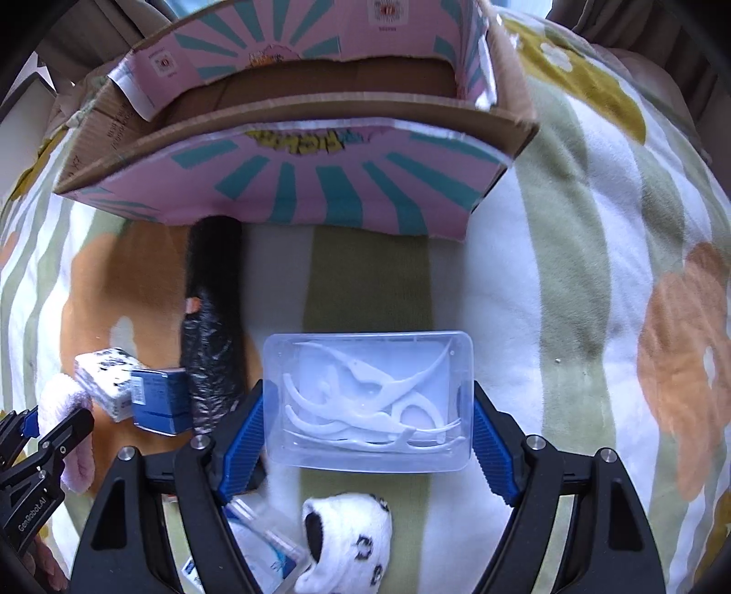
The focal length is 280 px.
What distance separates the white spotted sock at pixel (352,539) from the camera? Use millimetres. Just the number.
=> 113
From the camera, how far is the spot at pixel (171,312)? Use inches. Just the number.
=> 6.5
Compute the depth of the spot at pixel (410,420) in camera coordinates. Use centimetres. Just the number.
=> 10.8
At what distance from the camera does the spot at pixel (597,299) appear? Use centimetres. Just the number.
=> 15.5
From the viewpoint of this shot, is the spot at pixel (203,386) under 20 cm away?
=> yes
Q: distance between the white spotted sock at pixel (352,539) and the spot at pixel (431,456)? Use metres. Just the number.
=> 0.071
